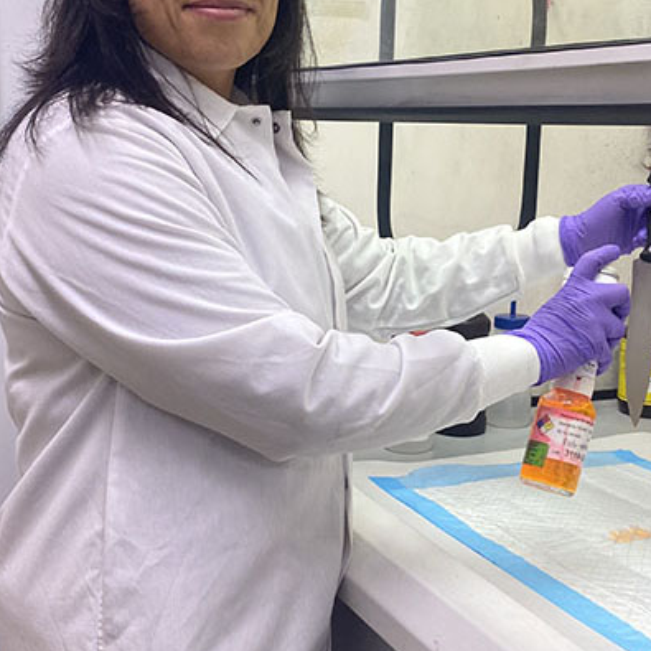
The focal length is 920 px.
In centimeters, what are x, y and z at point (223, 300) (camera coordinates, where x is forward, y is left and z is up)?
(81, 9, 2)

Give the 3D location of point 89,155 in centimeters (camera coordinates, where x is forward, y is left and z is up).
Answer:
(83, 22, 16)

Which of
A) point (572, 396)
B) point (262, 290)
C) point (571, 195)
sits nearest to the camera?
point (262, 290)

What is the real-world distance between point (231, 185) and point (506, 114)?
36 centimetres

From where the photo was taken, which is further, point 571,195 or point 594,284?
point 571,195

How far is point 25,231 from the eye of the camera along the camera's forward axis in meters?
0.86

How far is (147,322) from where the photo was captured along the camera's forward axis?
81cm

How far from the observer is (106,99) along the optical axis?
0.90 metres

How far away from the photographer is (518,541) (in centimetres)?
105

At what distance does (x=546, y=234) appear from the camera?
1234 millimetres

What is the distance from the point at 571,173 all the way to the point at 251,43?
0.75m

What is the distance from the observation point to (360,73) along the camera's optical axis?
1.34 metres

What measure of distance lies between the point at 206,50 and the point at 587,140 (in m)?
0.82

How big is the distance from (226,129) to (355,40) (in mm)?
595

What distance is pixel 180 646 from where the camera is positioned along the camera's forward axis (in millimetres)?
886

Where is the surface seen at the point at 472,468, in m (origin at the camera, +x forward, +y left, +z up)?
(1.28, -0.20, -0.20)

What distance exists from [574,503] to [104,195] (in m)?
0.71

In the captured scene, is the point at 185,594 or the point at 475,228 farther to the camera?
the point at 475,228

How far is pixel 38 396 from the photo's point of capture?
959mm

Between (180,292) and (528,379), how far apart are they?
1.27ft

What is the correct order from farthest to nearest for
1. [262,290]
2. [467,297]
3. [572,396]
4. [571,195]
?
[571,195], [467,297], [572,396], [262,290]

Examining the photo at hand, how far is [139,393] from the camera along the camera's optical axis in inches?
33.9

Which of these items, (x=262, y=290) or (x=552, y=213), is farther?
(x=552, y=213)
